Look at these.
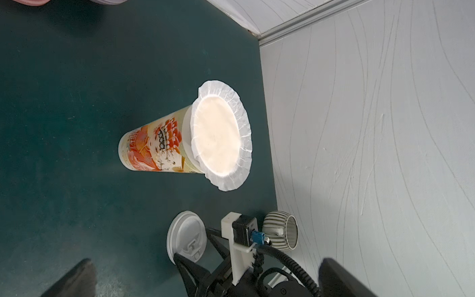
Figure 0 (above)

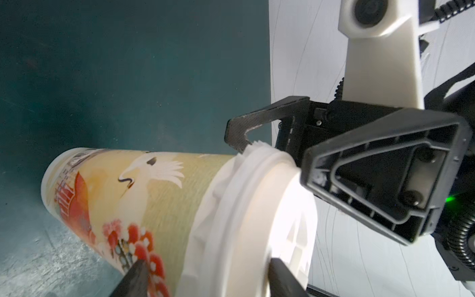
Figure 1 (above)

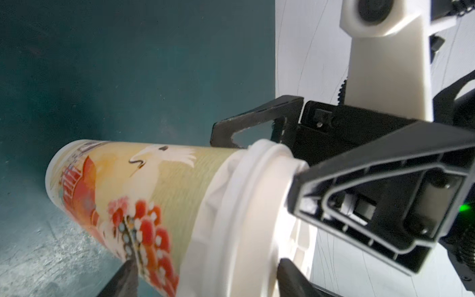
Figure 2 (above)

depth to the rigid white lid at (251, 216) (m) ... 0.076
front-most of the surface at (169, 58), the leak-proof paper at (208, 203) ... leak-proof paper at (208, 203)
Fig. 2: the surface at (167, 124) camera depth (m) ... 0.262
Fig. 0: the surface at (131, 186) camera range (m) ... 0.329
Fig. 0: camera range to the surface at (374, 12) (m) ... 0.678
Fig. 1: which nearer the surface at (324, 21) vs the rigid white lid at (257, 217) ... rigid white lid at (257, 217)
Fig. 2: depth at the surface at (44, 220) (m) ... 0.157
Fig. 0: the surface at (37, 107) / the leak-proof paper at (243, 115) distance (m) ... 0.245
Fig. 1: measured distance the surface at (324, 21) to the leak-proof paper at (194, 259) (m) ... 0.594
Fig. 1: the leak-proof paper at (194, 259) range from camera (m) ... 0.077
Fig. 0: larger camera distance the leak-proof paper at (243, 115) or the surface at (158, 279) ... surface at (158, 279)
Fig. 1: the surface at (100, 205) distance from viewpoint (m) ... 0.107
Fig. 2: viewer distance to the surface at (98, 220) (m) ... 0.105
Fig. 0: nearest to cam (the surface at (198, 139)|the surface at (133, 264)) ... surface at (198, 139)
